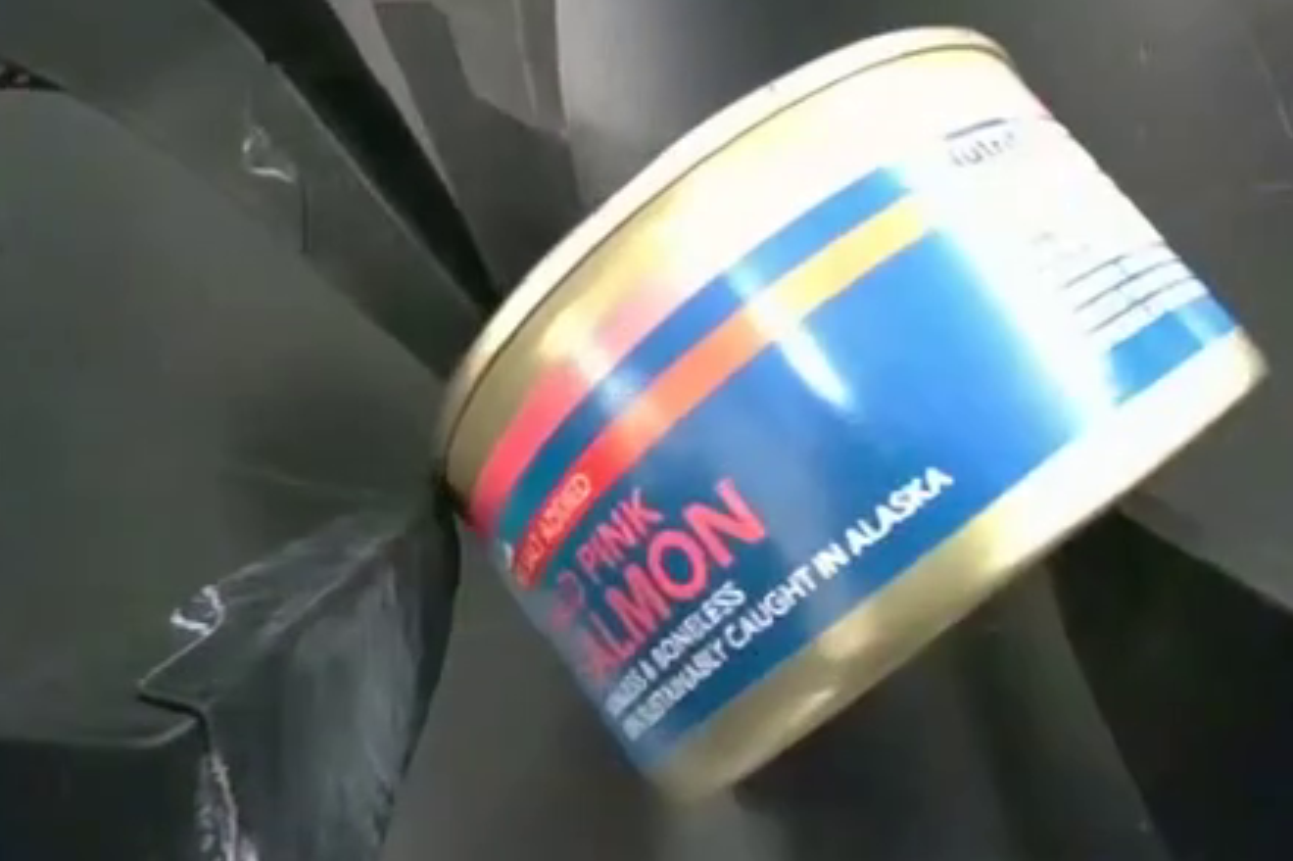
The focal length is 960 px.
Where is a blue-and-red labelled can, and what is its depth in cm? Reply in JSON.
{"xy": [868, 345], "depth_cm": 8.3}
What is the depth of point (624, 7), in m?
0.21
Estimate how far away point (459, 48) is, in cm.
9.8
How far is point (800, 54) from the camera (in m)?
0.19
